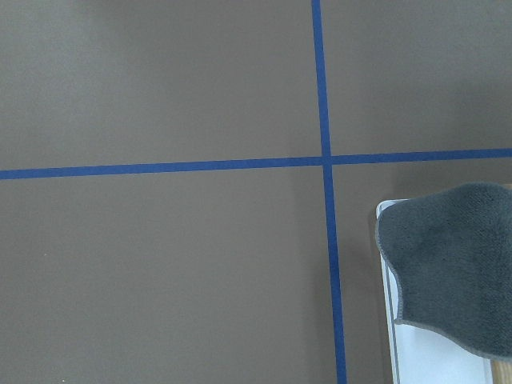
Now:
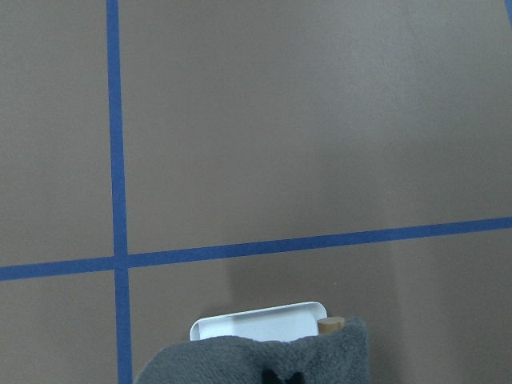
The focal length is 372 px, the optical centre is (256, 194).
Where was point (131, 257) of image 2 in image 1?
[333, 157]
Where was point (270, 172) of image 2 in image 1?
[429, 102]
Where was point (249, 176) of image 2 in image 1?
[413, 105]
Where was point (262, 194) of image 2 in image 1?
[423, 118]
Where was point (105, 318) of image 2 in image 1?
[317, 196]
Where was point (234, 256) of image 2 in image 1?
[402, 161]
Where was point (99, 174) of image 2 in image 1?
[310, 101]
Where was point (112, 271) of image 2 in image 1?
[321, 166]
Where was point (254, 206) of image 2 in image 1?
[417, 126]
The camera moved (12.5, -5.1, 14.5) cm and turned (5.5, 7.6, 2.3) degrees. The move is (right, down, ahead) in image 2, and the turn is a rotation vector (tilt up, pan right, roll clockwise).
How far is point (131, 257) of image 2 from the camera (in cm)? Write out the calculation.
Same point in image 1: (333, 157)
Lens distortion: small
With the camera's turn undone = (333, 157) rotated by (-5.5, -7.6, -2.3) degrees = (282, 191)
Disparity in x = 282 - 131 = 151 px
Pixels from centre = 282 - 256 = 26 px
Depth = (focal length * move right - pixels from centre * move ahead) / disparity = (372 * 12.5 - 26 * 14.5) / 151 = (4650 - 377) / 151 = 4273 / 151 = 28.3 cm
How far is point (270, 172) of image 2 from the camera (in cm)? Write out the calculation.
Same point in image 1: (429, 102)
Lens distortion: small
With the camera's turn undone = (429, 102) rotated by (-5.5, -7.6, -2.3) degrees = (367, 137)
Disparity in x = 367 - 270 = 97 px
Pixels from centre = 367 - 256 = 111 px
Depth = (focal length * move right - pixels from centre * move ahead) / disparity = (372 * 12.5 - 111 * 14.5) / 97 = (4650 - 1609.5) / 97 = 3040.5 / 97 = 31.3 cm
